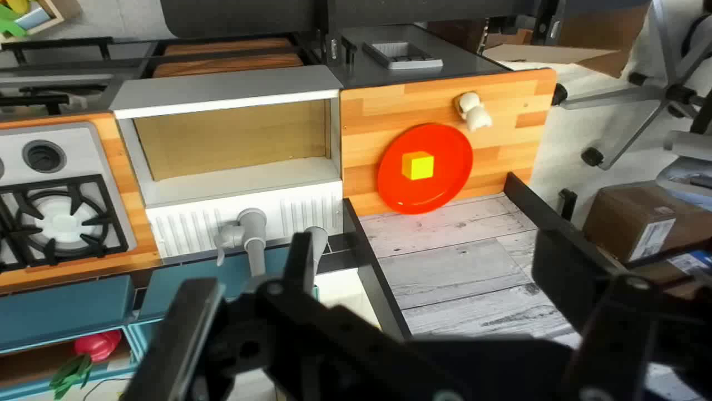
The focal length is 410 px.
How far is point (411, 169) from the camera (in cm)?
74.9
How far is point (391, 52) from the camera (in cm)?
91.8
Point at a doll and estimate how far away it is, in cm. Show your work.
Location: (475, 113)
Opposite edges: (464, 93), (481, 127)
Size in pixels = sqrt((481 - 464)^2 + (127 - 93)^2) = 38 px
True size ≈ 6.8 cm
Depth = focal length * true size / size in pixels = 410 * 6.8 / 38 = 73.4 cm
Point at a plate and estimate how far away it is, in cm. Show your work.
Location: (428, 197)
Opposite edges: (381, 200), (465, 136)
Size in pixels = sqrt((465 - 381)^2 + (200 - 136)^2) = 106 px
True size ≈ 19.4 cm
Depth = focal length * true size / size in pixels = 410 * 19.4 / 106 = 75.0 cm
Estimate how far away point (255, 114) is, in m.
0.721
